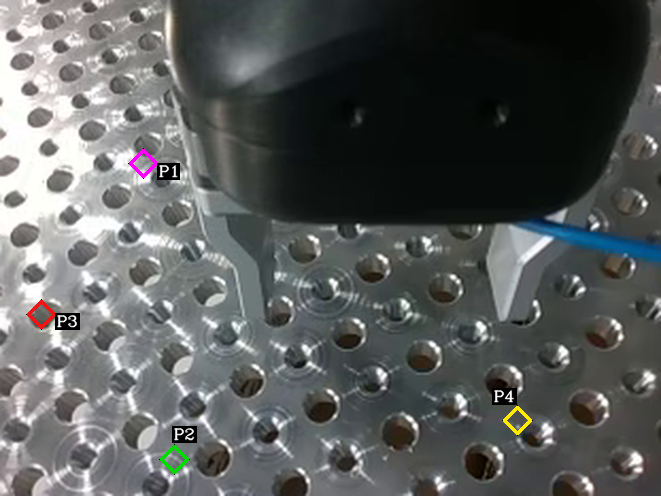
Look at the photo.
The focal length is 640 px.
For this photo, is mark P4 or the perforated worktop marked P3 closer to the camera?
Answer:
mark P4
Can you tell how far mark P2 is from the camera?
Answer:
15.6 cm
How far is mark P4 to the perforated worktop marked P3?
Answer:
12.9 cm
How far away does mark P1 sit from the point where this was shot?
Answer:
20.2 cm
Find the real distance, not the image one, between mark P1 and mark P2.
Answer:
9.2 cm
